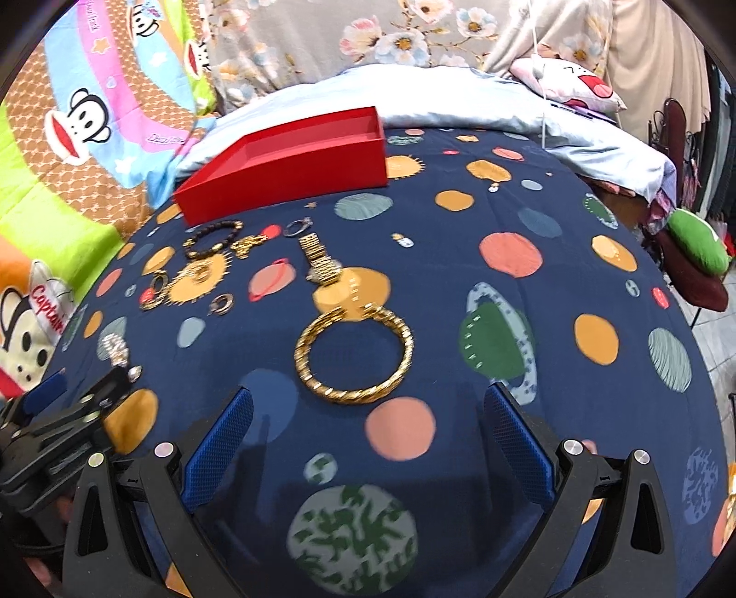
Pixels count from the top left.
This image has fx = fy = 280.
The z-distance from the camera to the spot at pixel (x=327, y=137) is 418 mm.
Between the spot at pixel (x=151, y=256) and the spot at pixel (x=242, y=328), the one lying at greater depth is the spot at pixel (x=151, y=256).
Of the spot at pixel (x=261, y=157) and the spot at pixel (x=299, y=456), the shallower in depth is the spot at pixel (x=299, y=456).
